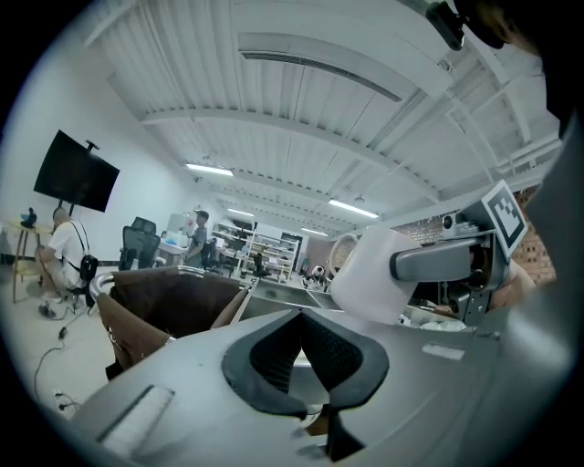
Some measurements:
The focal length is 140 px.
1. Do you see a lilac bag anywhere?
No.
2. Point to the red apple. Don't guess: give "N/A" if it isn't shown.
N/A
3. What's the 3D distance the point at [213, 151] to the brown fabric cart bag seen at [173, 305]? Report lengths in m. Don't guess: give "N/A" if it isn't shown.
3.12m.
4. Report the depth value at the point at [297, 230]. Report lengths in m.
4.12m.
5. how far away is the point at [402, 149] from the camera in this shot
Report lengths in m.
1.36m.
